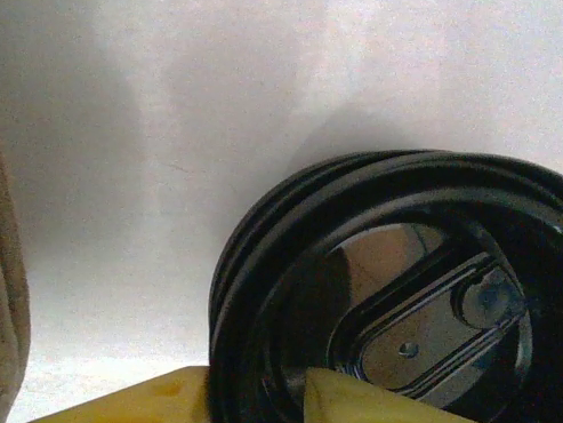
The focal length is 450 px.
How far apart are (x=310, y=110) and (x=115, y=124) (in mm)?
54

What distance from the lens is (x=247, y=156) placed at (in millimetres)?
129

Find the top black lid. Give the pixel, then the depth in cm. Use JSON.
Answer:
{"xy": [416, 342], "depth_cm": 10.2}

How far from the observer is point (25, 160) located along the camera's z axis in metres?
0.12

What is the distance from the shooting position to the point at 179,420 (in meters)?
0.07

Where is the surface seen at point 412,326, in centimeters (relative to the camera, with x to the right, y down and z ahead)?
(2.9, 2.6, 10.1)

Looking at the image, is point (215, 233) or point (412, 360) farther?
point (215, 233)

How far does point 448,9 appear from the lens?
12.3 centimetres

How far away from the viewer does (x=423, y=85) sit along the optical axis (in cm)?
12.8

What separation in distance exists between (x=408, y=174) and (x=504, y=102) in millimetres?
71

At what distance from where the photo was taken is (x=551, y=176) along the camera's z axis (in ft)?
0.27

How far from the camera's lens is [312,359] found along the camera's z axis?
0.322 feet

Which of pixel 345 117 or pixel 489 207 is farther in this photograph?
pixel 345 117

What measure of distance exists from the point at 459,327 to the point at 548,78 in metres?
0.08

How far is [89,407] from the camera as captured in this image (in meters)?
0.07

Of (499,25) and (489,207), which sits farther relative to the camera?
(499,25)

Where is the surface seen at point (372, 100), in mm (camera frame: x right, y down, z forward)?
(25, -31, 128)

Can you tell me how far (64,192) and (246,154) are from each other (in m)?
0.05
